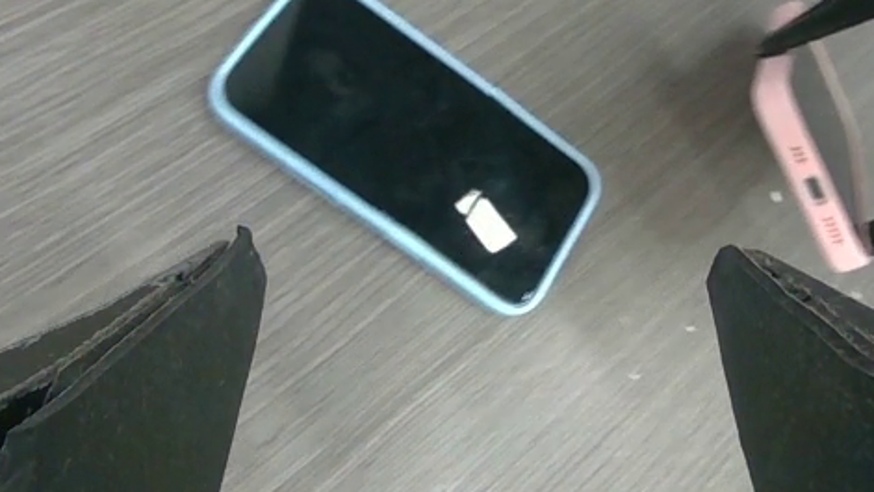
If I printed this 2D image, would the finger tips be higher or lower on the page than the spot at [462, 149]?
Lower
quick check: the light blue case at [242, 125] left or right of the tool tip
left
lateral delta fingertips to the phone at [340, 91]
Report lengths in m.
left 0.06
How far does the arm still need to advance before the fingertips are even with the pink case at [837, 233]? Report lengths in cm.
7
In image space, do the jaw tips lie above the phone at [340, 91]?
Nope
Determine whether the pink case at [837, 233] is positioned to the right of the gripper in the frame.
Yep
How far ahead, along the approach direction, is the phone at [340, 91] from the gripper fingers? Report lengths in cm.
14
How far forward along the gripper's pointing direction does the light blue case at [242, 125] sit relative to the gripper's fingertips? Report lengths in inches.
5
